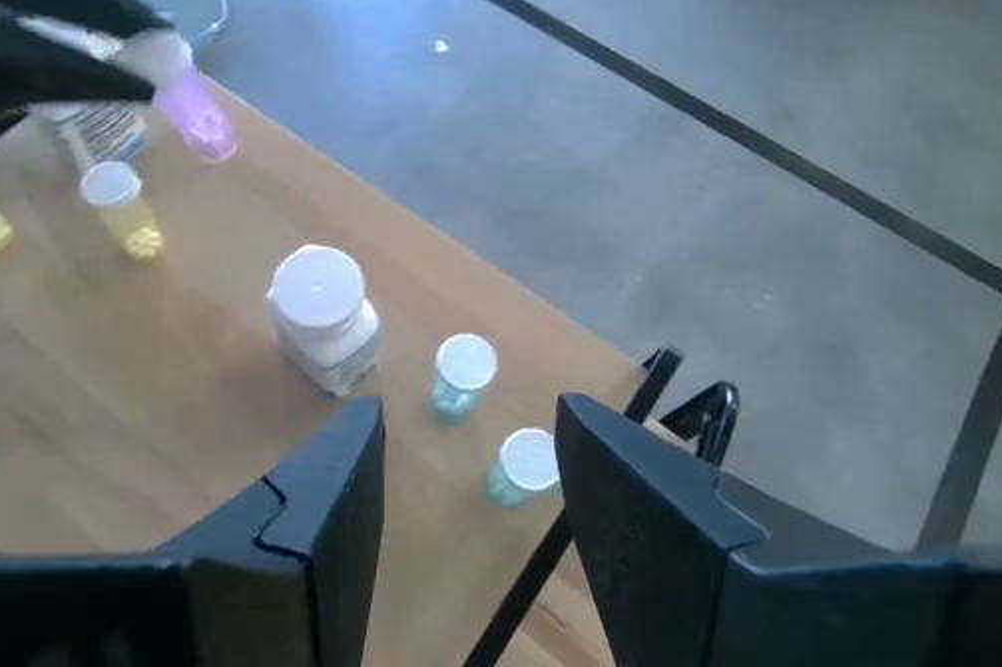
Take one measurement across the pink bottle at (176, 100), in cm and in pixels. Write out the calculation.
Physical span ≈ 2.1 cm
Opposite edges: (161, 113), (201, 80)
Span in pixels = √((201 - 161)² + (113 - 80)²) = 52 px
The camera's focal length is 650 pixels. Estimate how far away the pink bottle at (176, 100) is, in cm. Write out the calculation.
Distance from the camera = focal length × physical span / span in pixels = 650 × 2.1 / 52 = 26.2 cm
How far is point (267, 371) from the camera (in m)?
0.346
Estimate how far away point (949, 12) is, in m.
2.043
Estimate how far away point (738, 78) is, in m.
1.847
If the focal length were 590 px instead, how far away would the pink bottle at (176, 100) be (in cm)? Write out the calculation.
Distance from the camera = focal length × physical span / span in pixels = 590 × 2.1 / 52 = 23.8 cm
